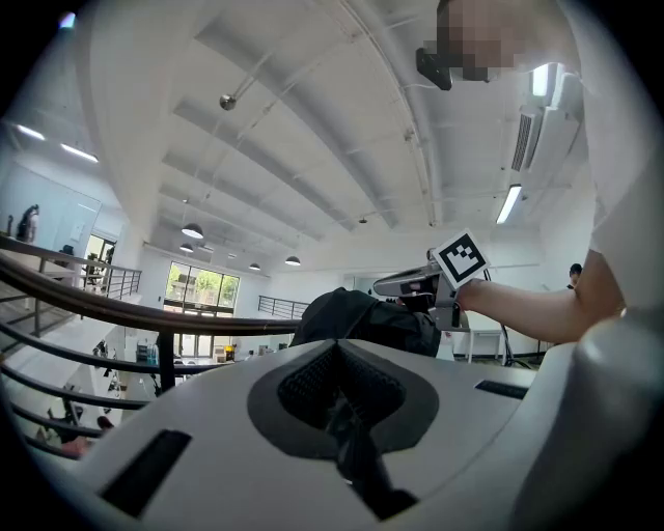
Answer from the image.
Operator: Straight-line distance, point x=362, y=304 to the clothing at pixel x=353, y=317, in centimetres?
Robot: 4 centimetres
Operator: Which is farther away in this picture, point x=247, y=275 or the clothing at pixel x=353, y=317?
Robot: Point x=247, y=275
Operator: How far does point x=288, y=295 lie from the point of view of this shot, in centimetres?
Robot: 642 centimetres
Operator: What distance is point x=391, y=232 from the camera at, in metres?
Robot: 4.63 metres
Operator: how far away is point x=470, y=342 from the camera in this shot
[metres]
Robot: 2.45 metres
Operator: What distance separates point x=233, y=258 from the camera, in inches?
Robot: 245 inches
